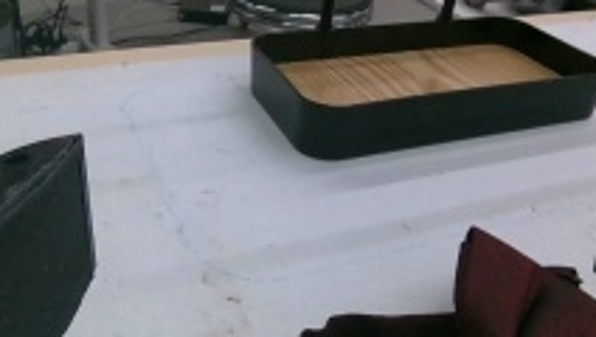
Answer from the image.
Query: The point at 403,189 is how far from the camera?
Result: 28.7 centimetres.
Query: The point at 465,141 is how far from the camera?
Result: 33.2 centimetres.
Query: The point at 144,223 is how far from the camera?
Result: 25.2 centimetres.
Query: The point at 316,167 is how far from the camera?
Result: 29.8 centimetres.
